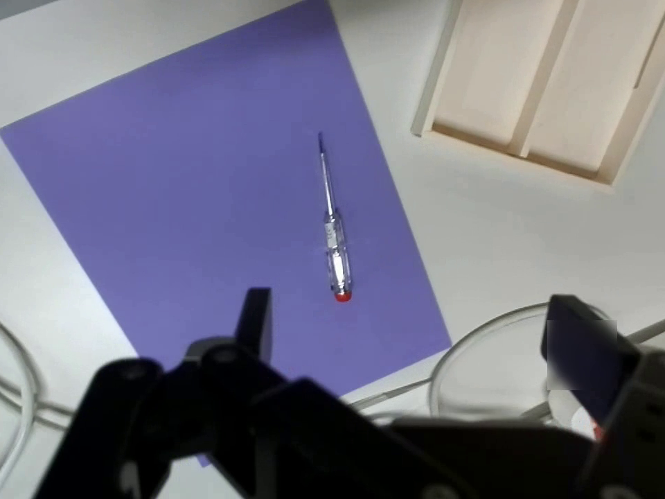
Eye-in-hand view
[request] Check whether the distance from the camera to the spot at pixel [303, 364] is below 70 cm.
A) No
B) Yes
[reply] B)
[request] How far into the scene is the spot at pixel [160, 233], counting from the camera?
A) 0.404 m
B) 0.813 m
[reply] A)
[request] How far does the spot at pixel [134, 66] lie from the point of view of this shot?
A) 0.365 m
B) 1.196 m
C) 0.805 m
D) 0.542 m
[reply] A)
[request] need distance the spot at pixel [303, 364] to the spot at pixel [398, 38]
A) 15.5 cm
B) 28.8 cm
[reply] B)
